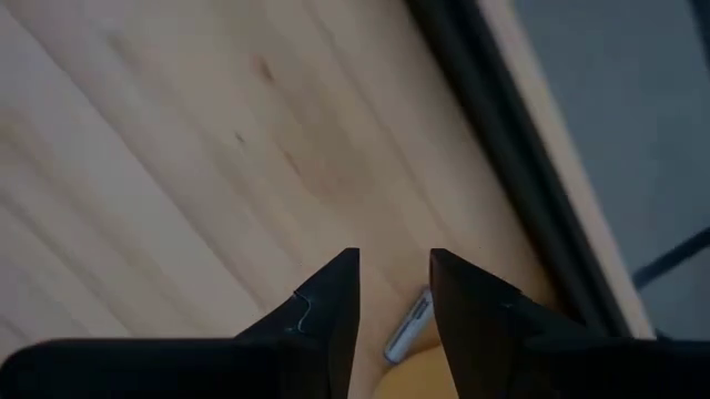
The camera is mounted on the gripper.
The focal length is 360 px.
Could you estimate how far the black frame rail at (521, 166) is from the camera? The depth is 0.163m.
Could you estimate how far the point at (153, 252) is from the camera? The depth is 0.165m.
Could you estimate how far the small silvery battery at (408, 327) is from the camera? The depth is 0.191m.
Could you estimate how far the point at (11, 282) is from the camera? The depth is 0.160m.
Could you estimate how far the point at (473, 184) is from the camera? The depth is 0.178m.
Could you estimate how far the point at (332, 262) is from the camera? The depth is 0.096m.
